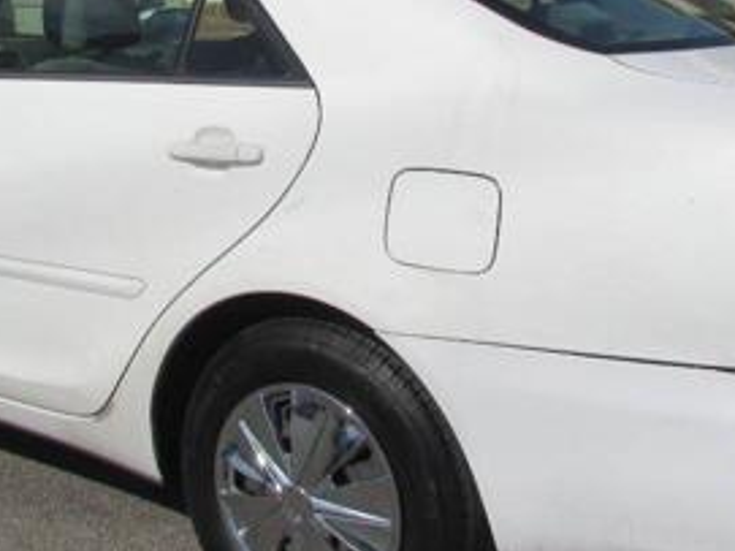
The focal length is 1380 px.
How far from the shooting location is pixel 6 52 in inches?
134

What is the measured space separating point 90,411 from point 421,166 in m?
1.07

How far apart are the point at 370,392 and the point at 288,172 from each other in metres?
0.47

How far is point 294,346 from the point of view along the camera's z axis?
2807mm

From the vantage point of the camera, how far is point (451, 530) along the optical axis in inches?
107

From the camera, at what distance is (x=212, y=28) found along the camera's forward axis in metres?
3.04

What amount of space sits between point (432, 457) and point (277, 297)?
17.8 inches

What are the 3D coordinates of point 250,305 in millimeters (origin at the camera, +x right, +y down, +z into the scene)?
(-244, 61, 2900)

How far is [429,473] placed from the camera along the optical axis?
270cm

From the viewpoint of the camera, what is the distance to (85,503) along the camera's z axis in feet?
12.3

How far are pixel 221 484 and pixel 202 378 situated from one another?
0.23 m

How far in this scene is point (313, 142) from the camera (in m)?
2.78

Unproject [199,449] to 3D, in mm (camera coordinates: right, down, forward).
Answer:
(-367, 374, 3046)

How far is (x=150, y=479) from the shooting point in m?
3.25

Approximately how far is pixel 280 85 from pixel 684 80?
2.73ft

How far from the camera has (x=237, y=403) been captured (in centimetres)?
296

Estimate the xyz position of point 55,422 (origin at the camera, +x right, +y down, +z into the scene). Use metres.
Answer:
(-0.75, 0.35, 3.32)

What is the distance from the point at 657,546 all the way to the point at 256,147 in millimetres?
1097
